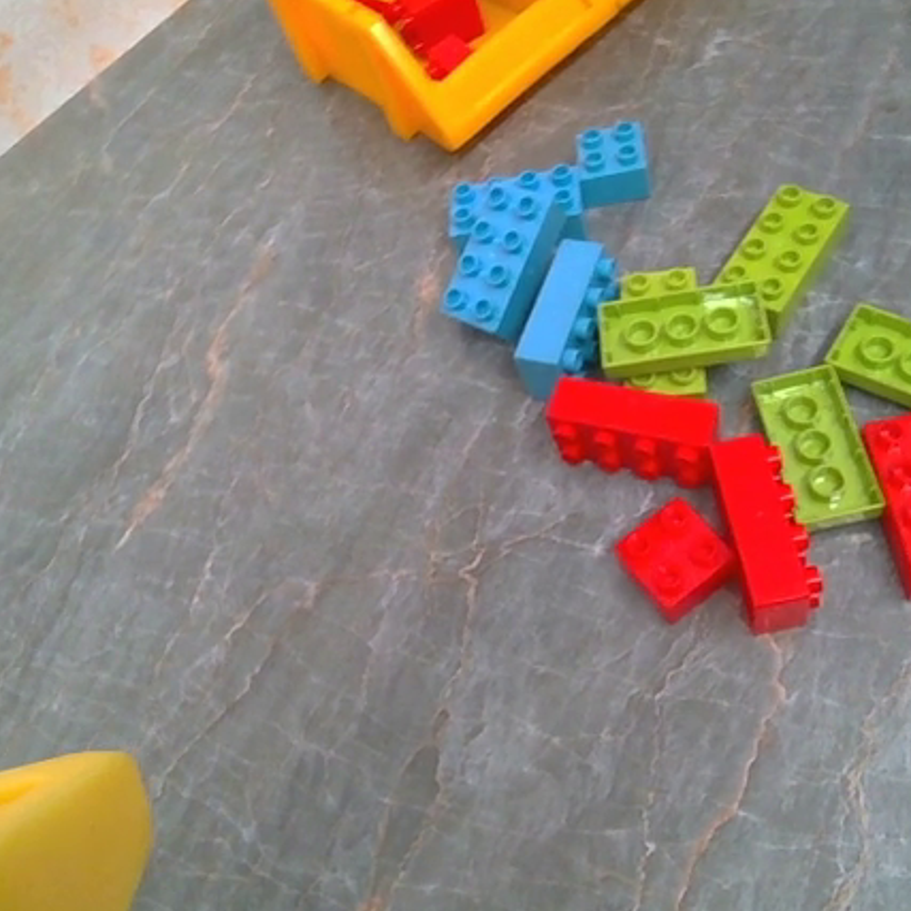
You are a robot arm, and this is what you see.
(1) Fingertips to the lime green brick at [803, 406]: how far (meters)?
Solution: 0.264 m
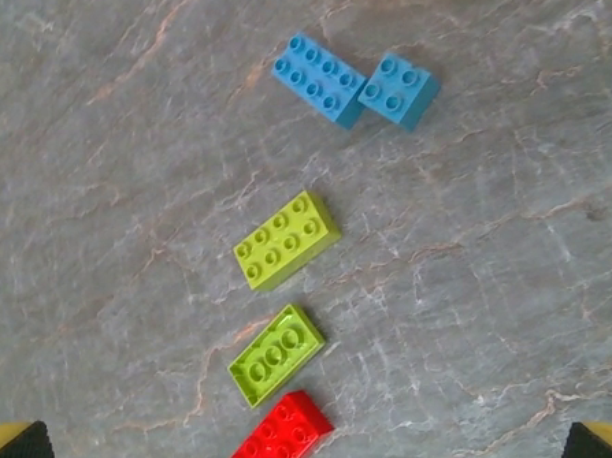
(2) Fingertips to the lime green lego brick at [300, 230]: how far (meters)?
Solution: 0.233 m
